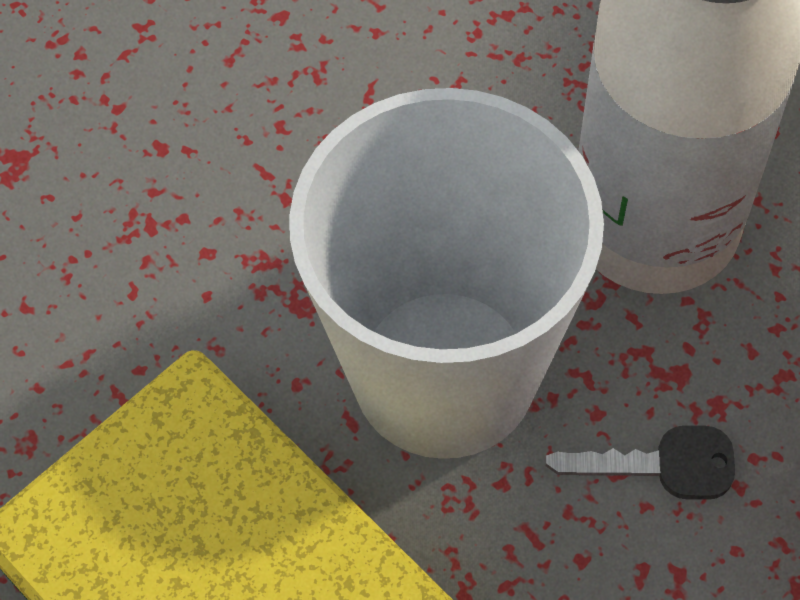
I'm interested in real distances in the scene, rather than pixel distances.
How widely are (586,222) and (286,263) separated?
0.110 meters

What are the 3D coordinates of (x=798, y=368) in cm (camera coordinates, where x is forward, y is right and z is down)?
(43.2, 10.1, 1.7)

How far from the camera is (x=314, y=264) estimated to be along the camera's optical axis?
1.211 ft

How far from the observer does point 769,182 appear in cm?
45.7

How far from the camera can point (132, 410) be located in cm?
40.1

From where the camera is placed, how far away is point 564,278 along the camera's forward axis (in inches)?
15.15

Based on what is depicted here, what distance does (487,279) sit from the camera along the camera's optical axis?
1.404 feet

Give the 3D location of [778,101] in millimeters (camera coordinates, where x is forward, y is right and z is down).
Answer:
(374, 84, -44)

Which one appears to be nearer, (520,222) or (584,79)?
(520,222)

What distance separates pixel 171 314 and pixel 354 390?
0.204 feet

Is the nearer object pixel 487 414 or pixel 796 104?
pixel 487 414

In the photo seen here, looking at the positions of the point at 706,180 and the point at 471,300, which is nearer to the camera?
the point at 706,180

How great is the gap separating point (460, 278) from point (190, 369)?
0.243 feet

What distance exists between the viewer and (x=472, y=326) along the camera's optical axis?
43.4 cm

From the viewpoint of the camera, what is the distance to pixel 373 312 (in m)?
0.429

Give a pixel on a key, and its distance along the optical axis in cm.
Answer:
(670, 463), 41.8 cm

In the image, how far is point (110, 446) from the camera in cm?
39.7
